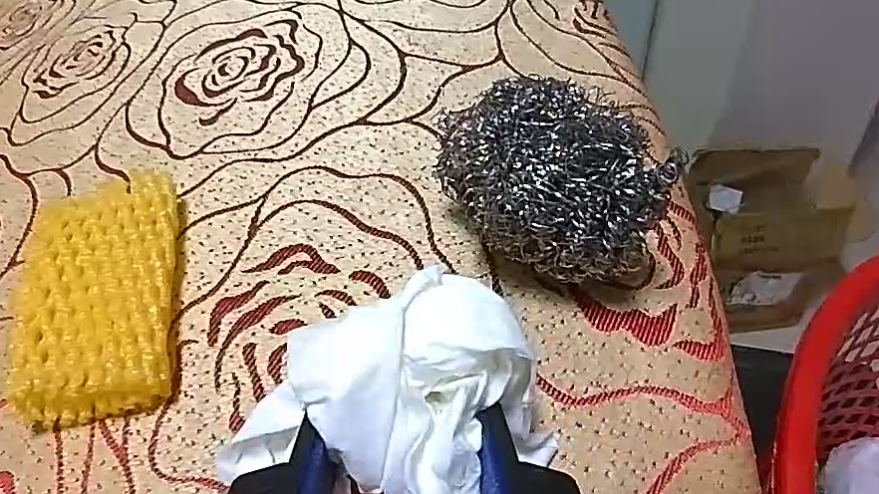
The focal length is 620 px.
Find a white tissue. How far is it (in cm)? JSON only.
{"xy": [395, 382], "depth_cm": 11.0}
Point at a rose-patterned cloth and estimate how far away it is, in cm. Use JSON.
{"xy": [289, 72], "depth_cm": 23.6}
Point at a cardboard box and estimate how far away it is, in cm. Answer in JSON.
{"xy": [787, 225], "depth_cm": 77.1}
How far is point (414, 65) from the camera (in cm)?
23.3
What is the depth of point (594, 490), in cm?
12.2
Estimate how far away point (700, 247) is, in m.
0.17
